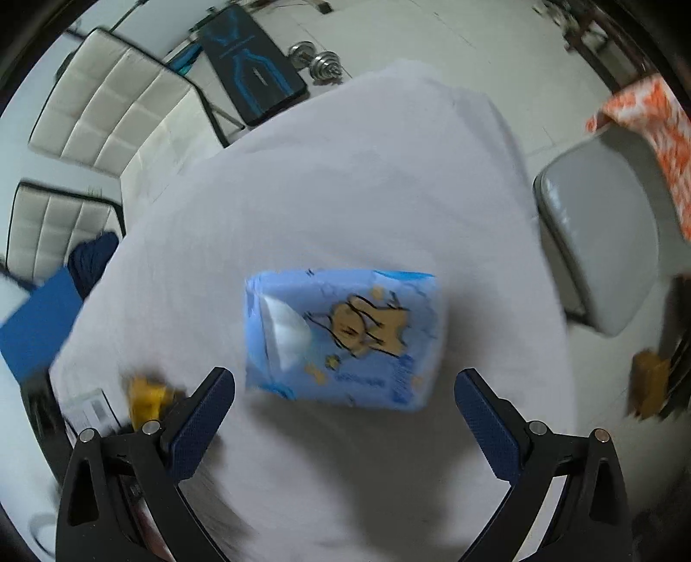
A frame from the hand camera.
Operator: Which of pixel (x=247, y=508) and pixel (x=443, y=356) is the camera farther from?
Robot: Pixel (x=247, y=508).
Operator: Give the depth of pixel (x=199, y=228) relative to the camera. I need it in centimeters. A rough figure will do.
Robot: Around 16 cm.
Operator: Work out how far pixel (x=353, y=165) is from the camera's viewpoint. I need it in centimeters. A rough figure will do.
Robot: Around 14 cm.
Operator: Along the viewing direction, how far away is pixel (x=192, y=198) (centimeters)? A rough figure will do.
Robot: Around 16 cm.
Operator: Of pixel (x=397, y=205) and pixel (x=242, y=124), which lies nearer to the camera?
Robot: Pixel (x=397, y=205).
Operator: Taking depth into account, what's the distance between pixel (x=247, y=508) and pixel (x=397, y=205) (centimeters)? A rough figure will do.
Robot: Around 30 cm.
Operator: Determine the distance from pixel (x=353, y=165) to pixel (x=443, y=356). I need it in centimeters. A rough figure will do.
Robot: Around 12 cm.
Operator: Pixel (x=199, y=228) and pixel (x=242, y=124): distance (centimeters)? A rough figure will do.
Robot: Around 94 cm.
